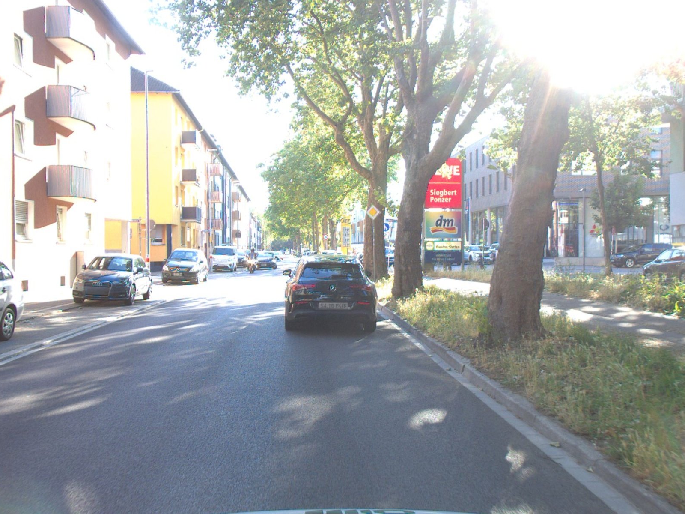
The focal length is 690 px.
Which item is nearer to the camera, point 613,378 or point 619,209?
point 613,378

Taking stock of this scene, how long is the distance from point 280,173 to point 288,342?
190 feet

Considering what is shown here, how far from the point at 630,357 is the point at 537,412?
1370mm

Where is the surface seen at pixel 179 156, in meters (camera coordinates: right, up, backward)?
(-12.55, 7.34, -52.87)

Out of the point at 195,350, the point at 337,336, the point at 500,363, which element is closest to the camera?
the point at 500,363

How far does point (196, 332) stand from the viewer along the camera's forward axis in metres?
13.0

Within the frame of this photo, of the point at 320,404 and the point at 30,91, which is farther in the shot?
the point at 30,91

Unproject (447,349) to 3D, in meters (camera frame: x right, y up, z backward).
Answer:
(1.54, -1.30, -10.23)

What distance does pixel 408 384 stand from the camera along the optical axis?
26.7 ft

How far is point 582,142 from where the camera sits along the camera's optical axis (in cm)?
3518

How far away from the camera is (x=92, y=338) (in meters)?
12.6

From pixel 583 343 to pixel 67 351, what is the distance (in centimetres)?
776

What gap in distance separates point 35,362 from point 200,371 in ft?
9.60

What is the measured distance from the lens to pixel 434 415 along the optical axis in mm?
6592

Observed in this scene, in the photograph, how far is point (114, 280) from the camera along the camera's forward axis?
19.8 metres

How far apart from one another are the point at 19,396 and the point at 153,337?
198 inches

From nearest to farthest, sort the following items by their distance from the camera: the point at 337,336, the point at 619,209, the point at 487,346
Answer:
the point at 487,346 < the point at 337,336 < the point at 619,209

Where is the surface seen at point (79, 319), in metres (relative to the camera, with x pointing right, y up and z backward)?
(-6.19, -1.40, -16.12)

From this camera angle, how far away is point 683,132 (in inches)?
1488

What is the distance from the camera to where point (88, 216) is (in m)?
30.3

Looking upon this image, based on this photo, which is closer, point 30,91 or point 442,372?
point 442,372

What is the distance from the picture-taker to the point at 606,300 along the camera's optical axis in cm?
1627

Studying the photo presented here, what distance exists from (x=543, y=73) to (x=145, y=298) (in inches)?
658
